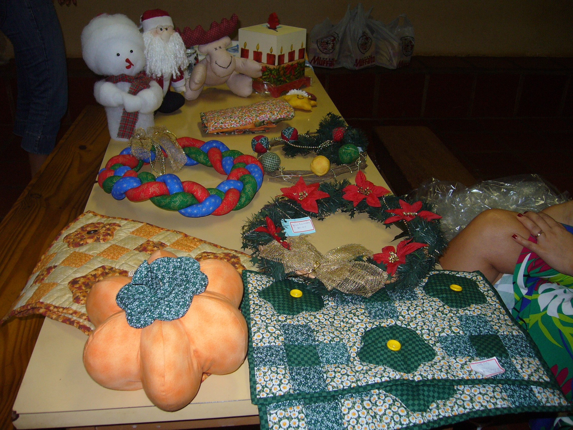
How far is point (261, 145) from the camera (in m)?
1.553
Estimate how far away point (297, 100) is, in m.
2.077
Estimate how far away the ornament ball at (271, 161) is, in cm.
151.5
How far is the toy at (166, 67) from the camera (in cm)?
196.8
